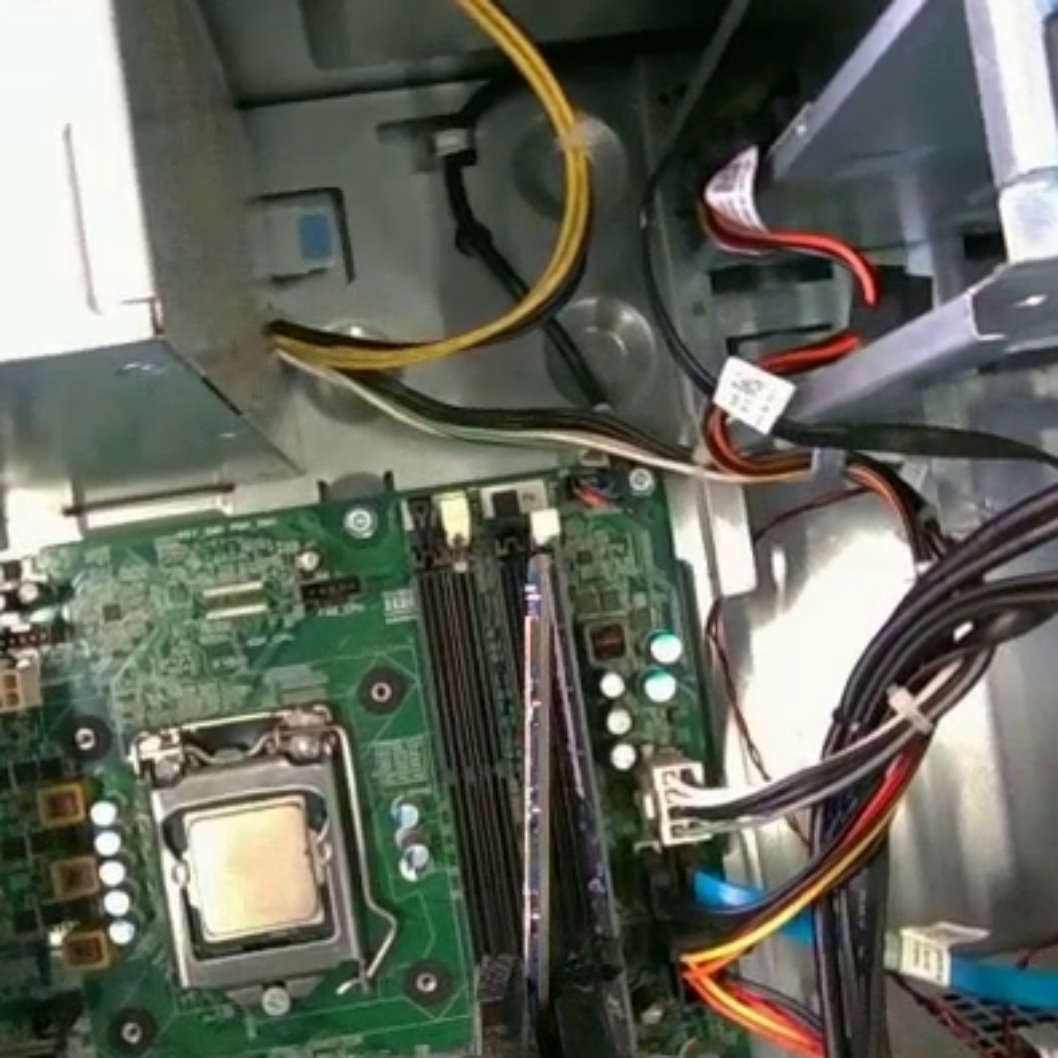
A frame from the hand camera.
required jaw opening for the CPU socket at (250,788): 5 centimetres
